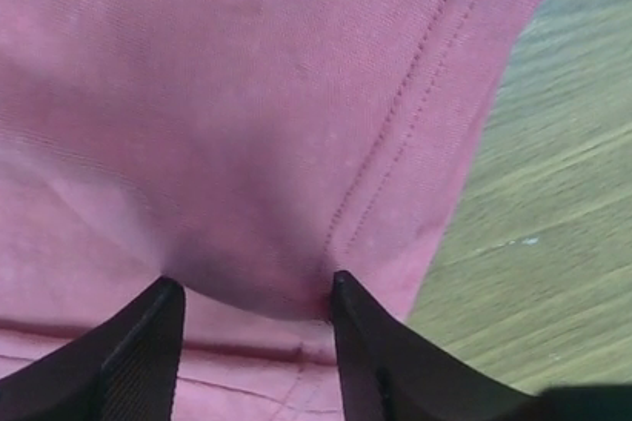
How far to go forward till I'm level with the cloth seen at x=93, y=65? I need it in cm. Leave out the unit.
2.0
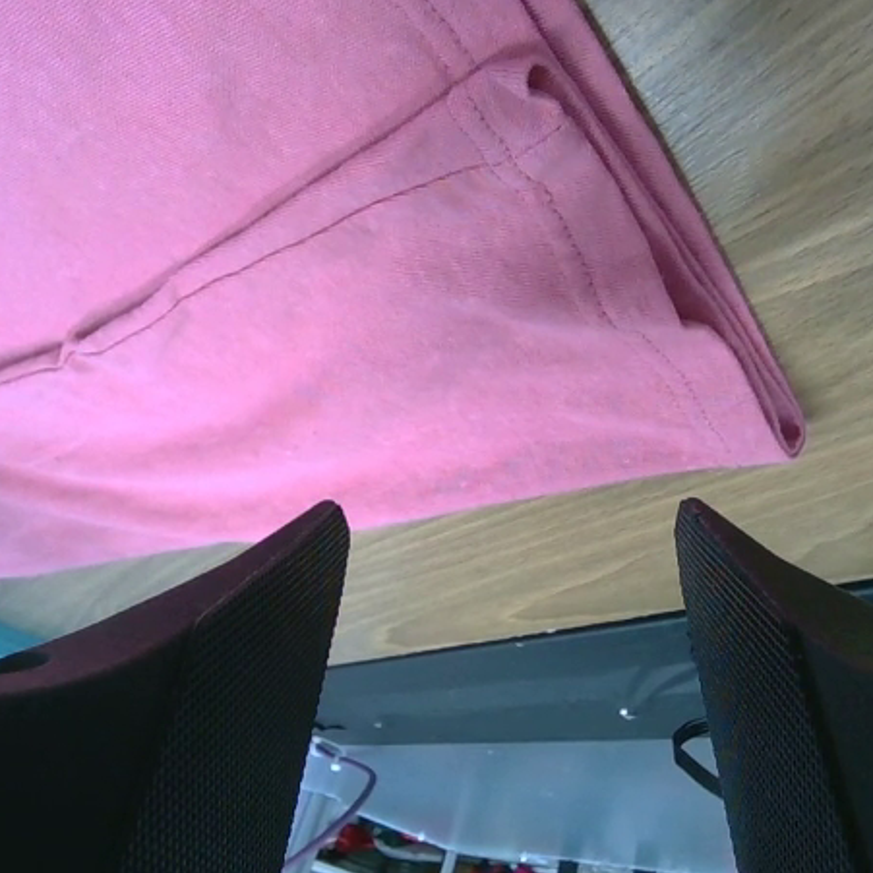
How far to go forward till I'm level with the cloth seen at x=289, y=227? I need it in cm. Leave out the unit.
7.3
